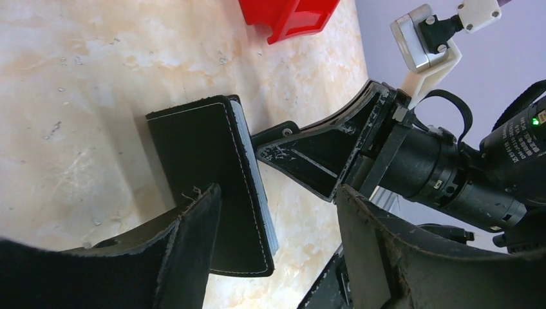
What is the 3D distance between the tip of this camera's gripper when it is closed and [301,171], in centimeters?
9.5

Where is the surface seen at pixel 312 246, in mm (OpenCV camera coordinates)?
(43, 113, 341)

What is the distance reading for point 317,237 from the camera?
1.161ft

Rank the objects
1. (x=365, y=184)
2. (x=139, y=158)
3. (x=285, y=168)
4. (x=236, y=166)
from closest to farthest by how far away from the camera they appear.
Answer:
1. (x=236, y=166)
2. (x=139, y=158)
3. (x=365, y=184)
4. (x=285, y=168)

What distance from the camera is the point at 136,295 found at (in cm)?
6.2

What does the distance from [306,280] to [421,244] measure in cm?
28.3

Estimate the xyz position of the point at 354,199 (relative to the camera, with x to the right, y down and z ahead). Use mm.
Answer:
(32, 19, 117)

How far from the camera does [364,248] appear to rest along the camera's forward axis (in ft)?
0.328

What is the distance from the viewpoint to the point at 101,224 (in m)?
0.152

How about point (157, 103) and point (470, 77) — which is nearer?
point (157, 103)

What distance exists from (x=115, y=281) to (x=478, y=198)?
23.4cm

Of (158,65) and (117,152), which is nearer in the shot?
(117,152)

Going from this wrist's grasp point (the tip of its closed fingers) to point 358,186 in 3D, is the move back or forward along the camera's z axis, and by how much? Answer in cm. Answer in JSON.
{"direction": "forward", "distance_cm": 6.3}

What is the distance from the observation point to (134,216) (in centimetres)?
16.7

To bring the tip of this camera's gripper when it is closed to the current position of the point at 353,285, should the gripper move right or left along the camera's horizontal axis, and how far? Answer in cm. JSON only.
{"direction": "right", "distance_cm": 3.1}

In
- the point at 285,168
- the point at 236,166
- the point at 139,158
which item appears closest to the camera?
the point at 236,166

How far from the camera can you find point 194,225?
0.332 feet

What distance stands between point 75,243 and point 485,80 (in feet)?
2.304

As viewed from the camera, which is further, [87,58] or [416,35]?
[416,35]

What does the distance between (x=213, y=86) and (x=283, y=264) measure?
0.624ft

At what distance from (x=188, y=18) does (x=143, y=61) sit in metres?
0.059

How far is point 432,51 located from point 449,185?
0.322 feet

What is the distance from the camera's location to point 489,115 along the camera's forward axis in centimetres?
57.5

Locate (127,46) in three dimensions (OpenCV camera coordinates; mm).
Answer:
(-94, -68, 172)

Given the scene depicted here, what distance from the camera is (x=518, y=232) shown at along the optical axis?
214 millimetres

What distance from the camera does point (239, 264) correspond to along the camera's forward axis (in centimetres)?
16.5

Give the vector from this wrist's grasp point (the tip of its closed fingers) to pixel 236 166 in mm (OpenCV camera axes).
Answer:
(-22, -13, 1)
